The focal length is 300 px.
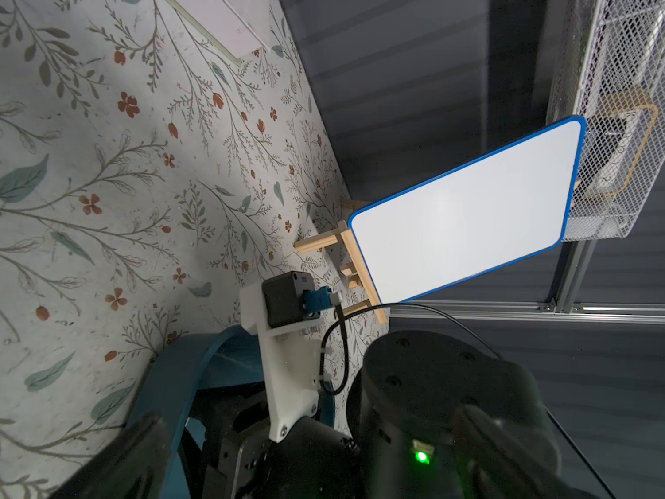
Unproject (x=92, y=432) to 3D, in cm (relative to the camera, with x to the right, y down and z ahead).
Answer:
(-15.5, 11.0, 17.6)

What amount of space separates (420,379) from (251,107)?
0.338 m

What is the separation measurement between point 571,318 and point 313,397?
0.884 metres

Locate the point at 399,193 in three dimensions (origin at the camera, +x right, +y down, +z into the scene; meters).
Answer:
(0.084, -0.067, 0.395)

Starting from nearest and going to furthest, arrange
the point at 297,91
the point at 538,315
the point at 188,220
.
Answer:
the point at 188,220, the point at 297,91, the point at 538,315

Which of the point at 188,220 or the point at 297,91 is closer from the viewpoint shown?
the point at 188,220

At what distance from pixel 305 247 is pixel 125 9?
29.8cm

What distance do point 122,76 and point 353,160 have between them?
488mm

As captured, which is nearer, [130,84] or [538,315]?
[130,84]

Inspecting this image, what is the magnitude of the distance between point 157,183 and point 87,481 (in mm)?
216

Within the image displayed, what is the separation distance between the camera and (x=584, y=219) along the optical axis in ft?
1.618

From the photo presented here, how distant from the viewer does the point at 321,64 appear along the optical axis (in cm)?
52.5

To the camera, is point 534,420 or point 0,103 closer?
point 534,420

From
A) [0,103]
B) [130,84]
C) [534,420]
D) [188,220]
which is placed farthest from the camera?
[188,220]

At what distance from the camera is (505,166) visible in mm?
397

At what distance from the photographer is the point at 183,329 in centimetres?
24.4

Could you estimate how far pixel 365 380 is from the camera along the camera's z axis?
125 mm

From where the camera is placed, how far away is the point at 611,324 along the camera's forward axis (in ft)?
2.641

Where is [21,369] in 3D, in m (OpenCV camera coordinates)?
(-0.170, 0.062, 0.146)

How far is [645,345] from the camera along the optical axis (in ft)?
2.491

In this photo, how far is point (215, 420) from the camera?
6.79 inches

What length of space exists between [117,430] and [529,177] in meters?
0.501

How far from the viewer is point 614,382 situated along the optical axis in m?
0.733
